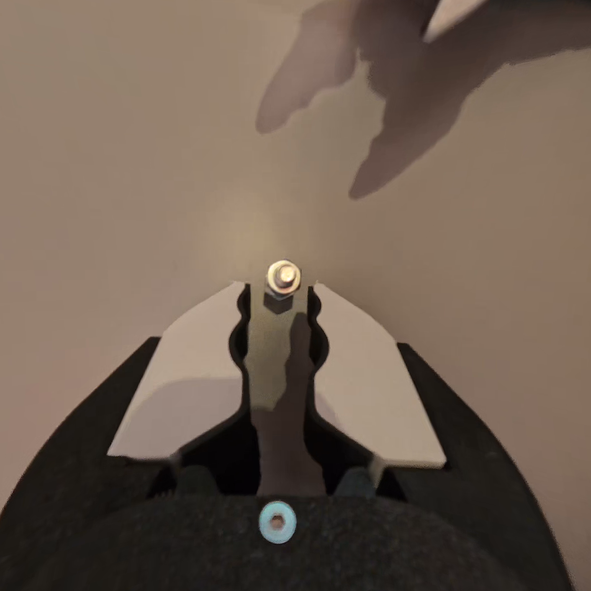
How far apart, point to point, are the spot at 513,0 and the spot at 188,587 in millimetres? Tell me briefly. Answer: ~340 millimeters
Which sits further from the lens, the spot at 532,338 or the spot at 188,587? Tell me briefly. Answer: the spot at 532,338
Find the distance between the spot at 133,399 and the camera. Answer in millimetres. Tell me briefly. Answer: Its depth is about 70 millimeters.
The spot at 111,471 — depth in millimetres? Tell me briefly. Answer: That's 56 millimeters.
